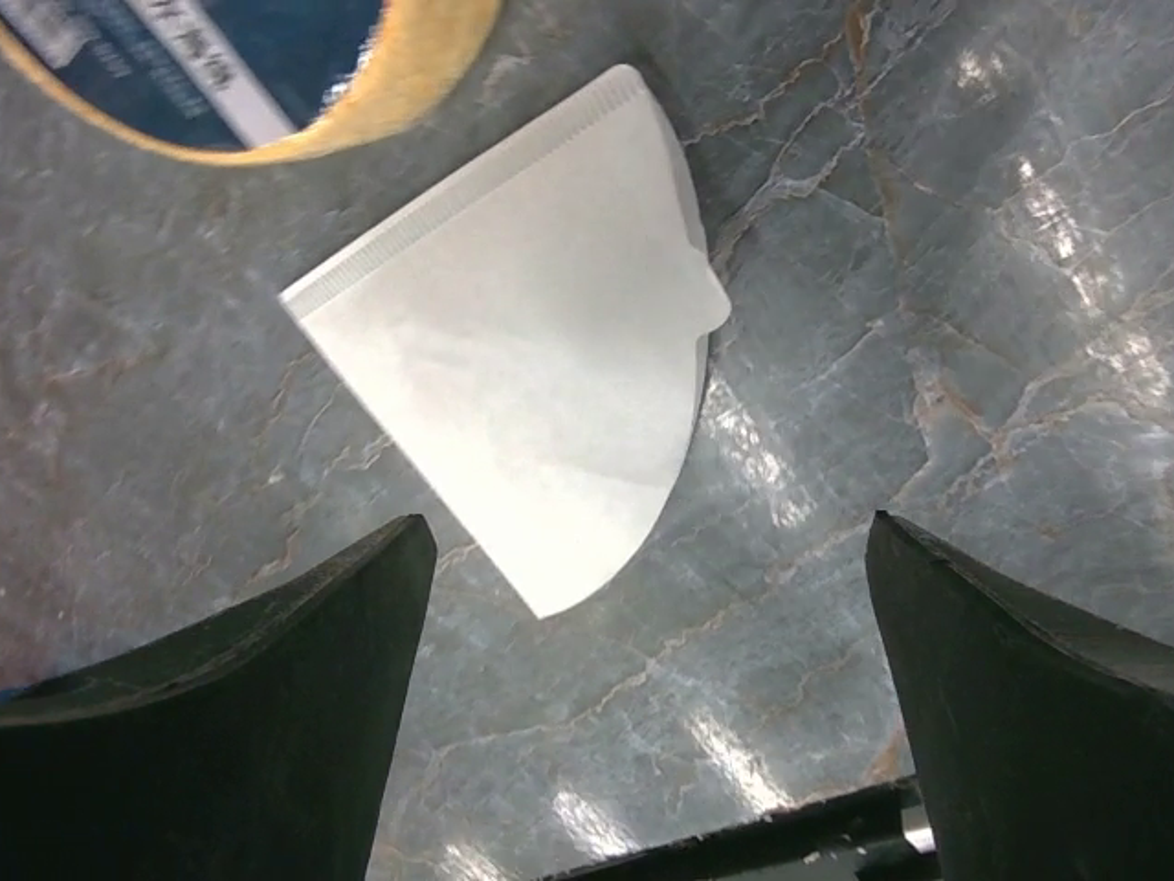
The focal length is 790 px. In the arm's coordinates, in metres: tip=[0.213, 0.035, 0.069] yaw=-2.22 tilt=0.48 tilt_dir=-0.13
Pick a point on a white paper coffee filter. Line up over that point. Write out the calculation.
White paper coffee filter: at (527, 413)
Spot straight below the gripper: (707, 409)
Offset right in the image: about -0.048 m
Offset up in the image: about -0.005 m
Image right, in the arm's axes = (cos(yaw), sin(yaw)) = (cos(-2.22), sin(-2.22)) = (-0.605, -0.797)
Image up, in the arm's axes = (-sin(yaw), cos(yaw)) = (0.797, -0.605)
Move = offset right * image right + offset up * image up = -0.048 * (-0.605, -0.797) + (-0.005) * (0.797, -0.605) = (0.025, 0.041) m
Target = tip + move = (0.213, 0.035) + (0.025, 0.041) = (0.238, 0.076) m
Distance to move = sqrt(0.025^2 + 0.041^2) = 0.048 m
Lined up before the move (within 0.02 m)? 0.048 >= 0.02, so no
